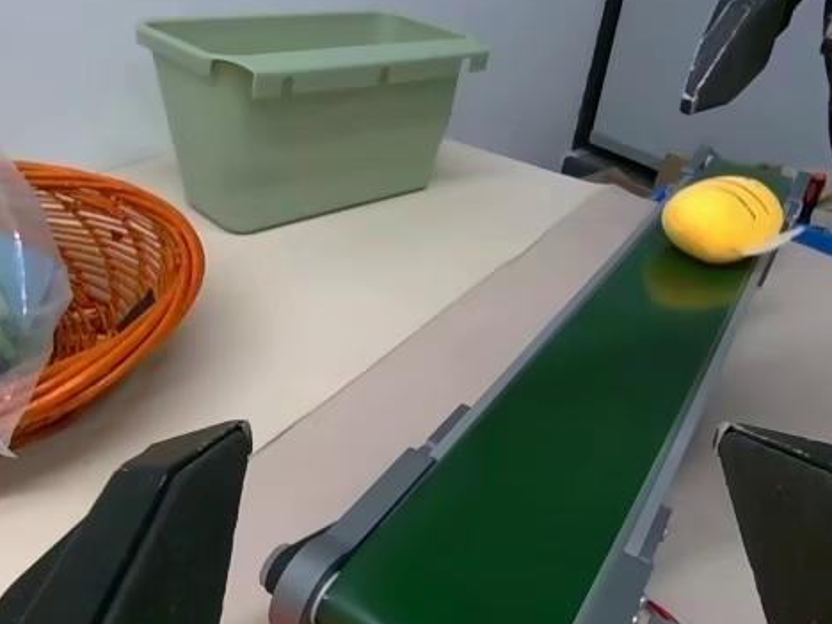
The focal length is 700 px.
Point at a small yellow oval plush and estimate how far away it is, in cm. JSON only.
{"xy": [726, 221], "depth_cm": 45.7}
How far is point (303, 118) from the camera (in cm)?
54.6
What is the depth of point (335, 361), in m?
0.456
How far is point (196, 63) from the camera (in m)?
0.492
